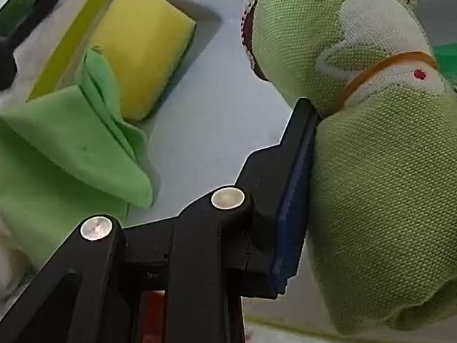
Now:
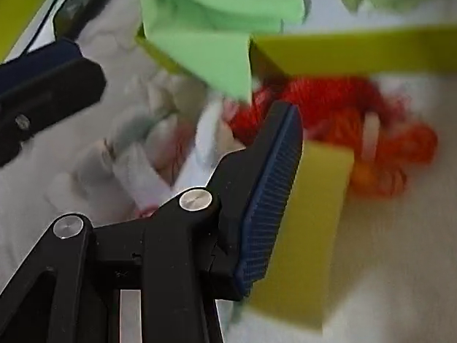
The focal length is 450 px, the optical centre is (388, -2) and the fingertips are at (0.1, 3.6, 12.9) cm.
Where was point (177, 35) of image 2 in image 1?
[22, 200]
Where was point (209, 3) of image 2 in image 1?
[56, 161]
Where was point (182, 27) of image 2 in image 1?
[28, 189]
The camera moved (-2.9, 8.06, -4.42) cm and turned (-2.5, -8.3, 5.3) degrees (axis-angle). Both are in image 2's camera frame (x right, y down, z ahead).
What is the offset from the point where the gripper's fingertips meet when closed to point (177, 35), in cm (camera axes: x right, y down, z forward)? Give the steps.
In image 1: (22, 200)
Lens distortion: too large to triangulate
Estimated depth ≈ 19.1 cm
Right of the camera ≈ -9.8 cm
Down from the camera ≈ 1.7 cm
Offset = (right, down, depth) - fingertips = (-9.8, 1.7, 19.1) - (0.1, 3.6, 12.9) = (-9.9, -1.9, 6.2) cm
Is that point where the fingertips would close? no
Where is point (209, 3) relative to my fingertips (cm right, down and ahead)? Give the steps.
In image 1: (56, 161)
Lens distortion: too large to triangulate
Estimated depth ≈ 22.2 cm
Right of the camera ≈ -9.4 cm
Down from the camera ≈ 0.3 cm
Offset = (right, down, depth) - fingertips = (-9.4, 0.3, 22.2) - (0.1, 3.6, 12.9) = (-9.5, -3.3, 9.3) cm
Is that point where the fingertips would close? no
